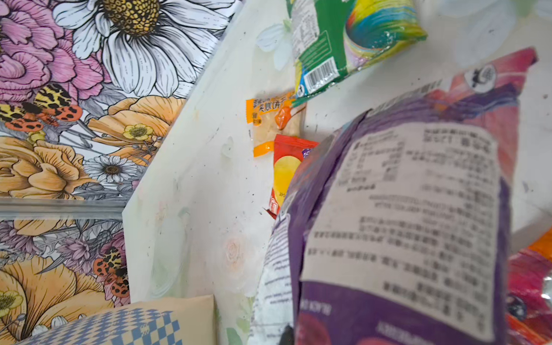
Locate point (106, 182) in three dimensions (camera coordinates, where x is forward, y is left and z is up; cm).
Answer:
(76.6, 48.7, -3.3)

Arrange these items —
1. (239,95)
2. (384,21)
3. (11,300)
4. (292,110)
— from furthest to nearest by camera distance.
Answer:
(11,300), (239,95), (292,110), (384,21)

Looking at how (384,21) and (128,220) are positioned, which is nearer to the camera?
(384,21)

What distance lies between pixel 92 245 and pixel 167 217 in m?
0.39

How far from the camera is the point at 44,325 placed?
62.7 cm

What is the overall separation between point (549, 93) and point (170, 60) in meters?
0.54

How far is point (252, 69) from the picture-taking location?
0.40m

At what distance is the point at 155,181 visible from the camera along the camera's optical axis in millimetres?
649

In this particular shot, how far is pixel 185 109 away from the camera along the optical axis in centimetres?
55.7

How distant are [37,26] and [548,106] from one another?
0.61m

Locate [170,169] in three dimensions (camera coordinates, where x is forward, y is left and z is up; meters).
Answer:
(0.589, 0.237, 0.002)

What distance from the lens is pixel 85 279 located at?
72.8 centimetres

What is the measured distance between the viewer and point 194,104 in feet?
1.74

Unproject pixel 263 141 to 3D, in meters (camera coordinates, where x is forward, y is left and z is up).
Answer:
(0.336, 0.015, 0.036)

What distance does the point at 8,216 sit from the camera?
0.70 meters

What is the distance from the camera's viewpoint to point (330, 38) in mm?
250

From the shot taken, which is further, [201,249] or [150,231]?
[150,231]

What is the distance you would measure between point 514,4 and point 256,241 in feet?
1.09

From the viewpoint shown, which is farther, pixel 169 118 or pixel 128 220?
pixel 128 220

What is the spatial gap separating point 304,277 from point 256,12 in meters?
0.42

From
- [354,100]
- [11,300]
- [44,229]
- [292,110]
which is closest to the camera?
[354,100]

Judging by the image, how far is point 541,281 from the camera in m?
0.12

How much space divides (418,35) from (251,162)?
0.803 ft
